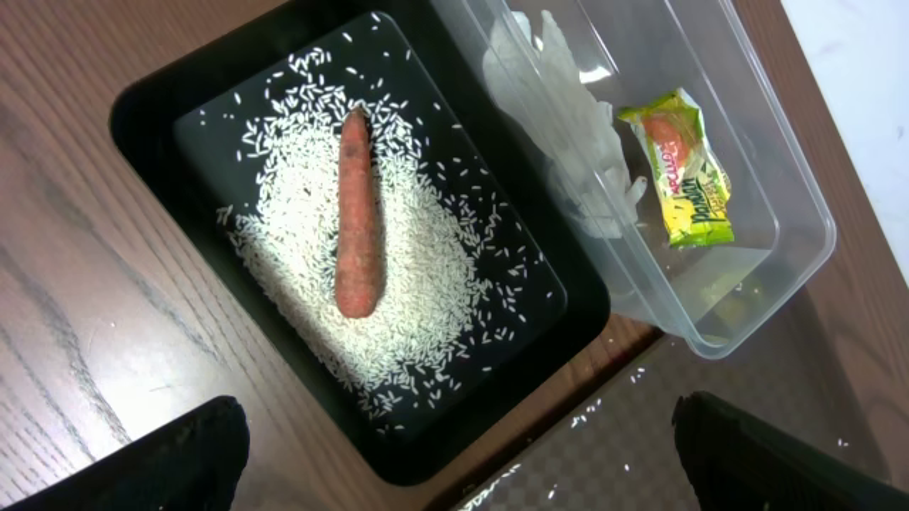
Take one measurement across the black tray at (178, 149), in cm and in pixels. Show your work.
Physical size ≈ 27.1 cm
Edges: (238, 30), (525, 395)
Size in the image = √((525 − 238)² + (395 − 30)²) = 464 px
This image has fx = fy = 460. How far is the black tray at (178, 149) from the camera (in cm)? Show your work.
Depth = focal length × physical size ÷ size in the image = 460 × 27.1 ÷ 464 = 26.9 cm
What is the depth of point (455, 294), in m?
0.32
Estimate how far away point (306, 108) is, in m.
0.29
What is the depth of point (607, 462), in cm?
35.6
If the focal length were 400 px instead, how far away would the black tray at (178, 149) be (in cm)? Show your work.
Depth = focal length × physical size ÷ size in the image = 400 × 27.1 ÷ 464 = 23.4 cm
